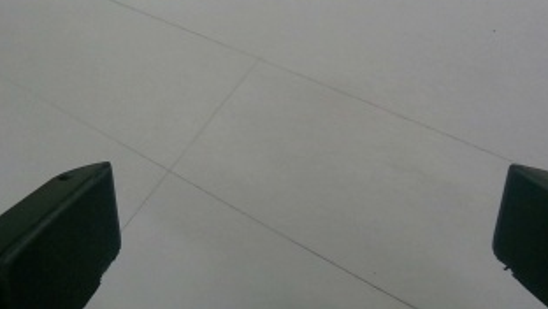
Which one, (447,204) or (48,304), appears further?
(447,204)

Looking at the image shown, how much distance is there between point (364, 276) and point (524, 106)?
0.136 meters

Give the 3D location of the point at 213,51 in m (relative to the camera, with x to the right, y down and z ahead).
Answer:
(-0.040, -0.068, 0.252)

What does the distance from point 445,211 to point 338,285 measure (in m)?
0.066

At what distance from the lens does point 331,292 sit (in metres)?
0.175

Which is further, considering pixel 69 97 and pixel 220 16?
pixel 220 16

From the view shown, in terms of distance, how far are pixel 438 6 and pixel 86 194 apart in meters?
0.261

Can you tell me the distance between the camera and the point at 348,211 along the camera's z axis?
7.60 inches

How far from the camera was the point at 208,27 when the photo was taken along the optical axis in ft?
0.867

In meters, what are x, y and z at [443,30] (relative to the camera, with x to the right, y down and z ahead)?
(0.110, -0.081, 0.249)

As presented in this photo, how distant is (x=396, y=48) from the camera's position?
24.4cm

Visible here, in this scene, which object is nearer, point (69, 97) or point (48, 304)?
point (48, 304)

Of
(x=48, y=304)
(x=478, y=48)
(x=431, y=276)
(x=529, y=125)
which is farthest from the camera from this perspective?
(x=478, y=48)

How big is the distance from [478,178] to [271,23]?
16.1cm

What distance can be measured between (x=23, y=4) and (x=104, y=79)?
0.115 meters

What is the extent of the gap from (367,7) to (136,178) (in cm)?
18.9

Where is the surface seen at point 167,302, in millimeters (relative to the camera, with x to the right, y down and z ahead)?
(-50, 69, 177)

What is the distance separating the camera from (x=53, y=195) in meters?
0.072

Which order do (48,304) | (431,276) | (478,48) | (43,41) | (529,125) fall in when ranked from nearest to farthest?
(48,304) < (431,276) < (529,125) < (478,48) < (43,41)

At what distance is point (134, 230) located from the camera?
0.638ft

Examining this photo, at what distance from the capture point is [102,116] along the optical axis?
0.760 ft

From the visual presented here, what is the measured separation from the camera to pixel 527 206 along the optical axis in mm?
81

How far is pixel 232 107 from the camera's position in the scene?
22.9cm
